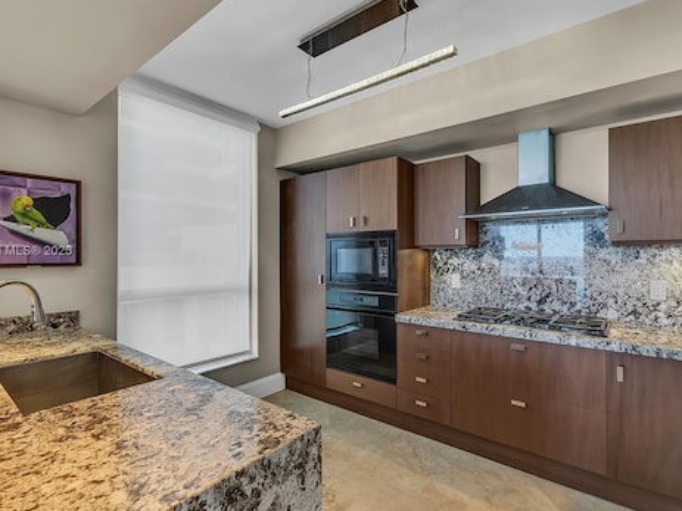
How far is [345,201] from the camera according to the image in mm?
3308

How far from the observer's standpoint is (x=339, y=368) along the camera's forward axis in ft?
11.0

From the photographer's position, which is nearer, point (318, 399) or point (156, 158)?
point (156, 158)

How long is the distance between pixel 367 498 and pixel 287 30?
2.77 metres

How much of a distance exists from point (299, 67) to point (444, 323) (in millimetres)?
2081

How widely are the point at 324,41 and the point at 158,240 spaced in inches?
77.1

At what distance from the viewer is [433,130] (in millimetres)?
2648

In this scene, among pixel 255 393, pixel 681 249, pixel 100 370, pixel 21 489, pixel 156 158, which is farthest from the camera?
pixel 255 393

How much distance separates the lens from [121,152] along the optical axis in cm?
277

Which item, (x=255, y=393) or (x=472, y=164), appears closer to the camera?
(x=472, y=164)

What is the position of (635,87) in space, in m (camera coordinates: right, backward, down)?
(1.63, -1.95, -0.93)

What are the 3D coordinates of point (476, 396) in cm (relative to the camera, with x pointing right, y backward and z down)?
(95, -251, 98)

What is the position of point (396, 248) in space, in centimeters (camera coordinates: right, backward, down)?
(47, -300, -6)

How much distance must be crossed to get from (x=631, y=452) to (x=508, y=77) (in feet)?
7.57

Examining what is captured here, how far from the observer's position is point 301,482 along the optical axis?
3.05 feet

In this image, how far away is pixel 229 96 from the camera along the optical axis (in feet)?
9.99

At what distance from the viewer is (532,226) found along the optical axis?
9.32ft

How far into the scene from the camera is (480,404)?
98.1 inches

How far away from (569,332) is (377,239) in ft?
5.07

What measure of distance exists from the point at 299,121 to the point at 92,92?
179 cm

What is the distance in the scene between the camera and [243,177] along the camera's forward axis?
353cm

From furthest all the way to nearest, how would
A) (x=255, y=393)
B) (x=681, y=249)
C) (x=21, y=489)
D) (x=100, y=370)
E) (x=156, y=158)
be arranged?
(x=255, y=393), (x=156, y=158), (x=681, y=249), (x=100, y=370), (x=21, y=489)

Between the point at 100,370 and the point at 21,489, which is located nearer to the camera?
the point at 21,489
